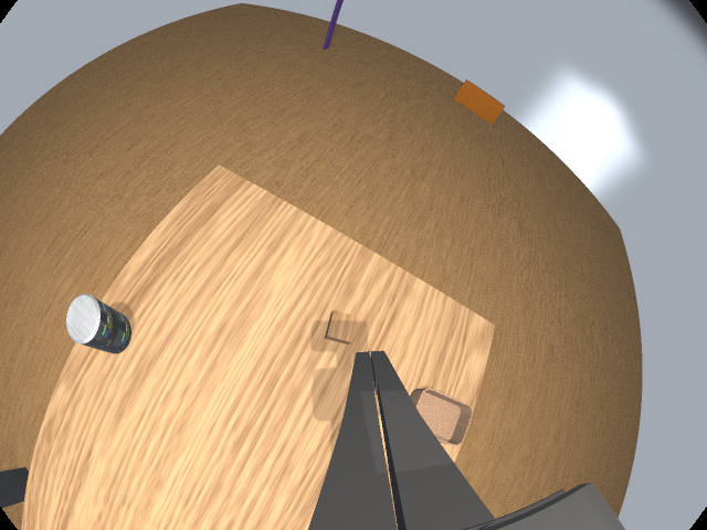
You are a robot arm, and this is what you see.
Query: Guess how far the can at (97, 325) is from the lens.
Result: 23.7 cm
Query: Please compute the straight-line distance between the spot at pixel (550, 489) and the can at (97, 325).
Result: 250.7 cm
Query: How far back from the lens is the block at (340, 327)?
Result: 42.8 cm
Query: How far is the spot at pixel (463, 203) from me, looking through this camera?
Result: 184.8 cm
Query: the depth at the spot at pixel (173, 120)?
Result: 143.8 cm
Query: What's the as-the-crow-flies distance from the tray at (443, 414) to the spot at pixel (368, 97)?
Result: 252.6 cm
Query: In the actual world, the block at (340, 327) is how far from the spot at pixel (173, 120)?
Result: 200.8 cm
